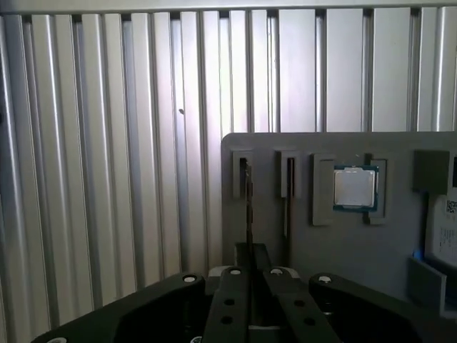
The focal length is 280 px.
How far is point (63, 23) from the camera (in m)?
0.23
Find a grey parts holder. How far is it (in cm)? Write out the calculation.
Location: (367, 248)
Endpoints: (223, 215), (423, 215)
Size in pixels = 423 - 223 = 200 px
Actual size: about 16.9 cm
Depth = focal length * actual size / size in pixels = 280 * 16.9 / 200 = 23.7 cm
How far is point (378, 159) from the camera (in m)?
0.22
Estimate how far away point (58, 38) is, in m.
0.23
